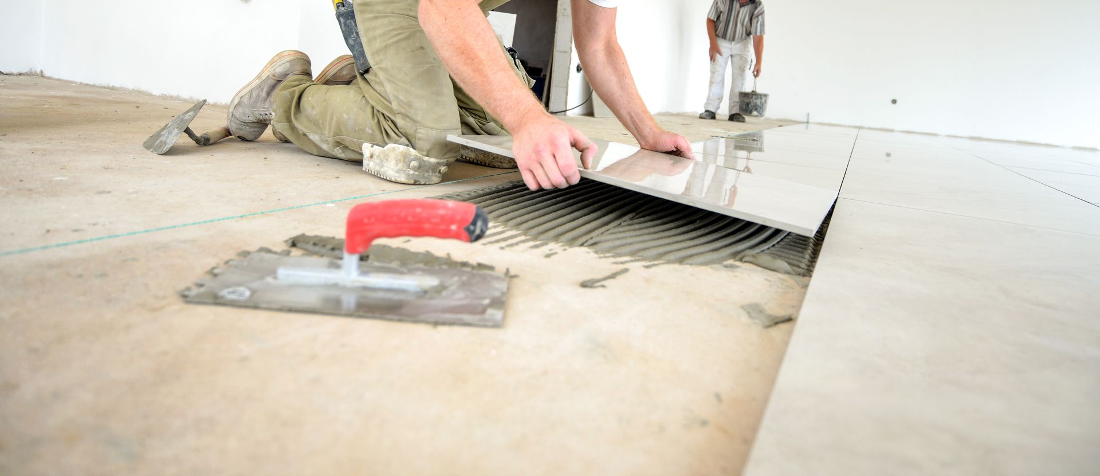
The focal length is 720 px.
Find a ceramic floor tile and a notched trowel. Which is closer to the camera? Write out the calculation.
Ceramic floor tile: at (699, 185), depth ≈ 96.6 cm
Notched trowel: at (370, 278), depth ≈ 64.9 cm
Depths: 64.9 < 96.6
Closer: notched trowel
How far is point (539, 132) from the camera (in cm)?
86.2
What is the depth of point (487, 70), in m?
0.929
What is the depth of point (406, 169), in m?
1.108
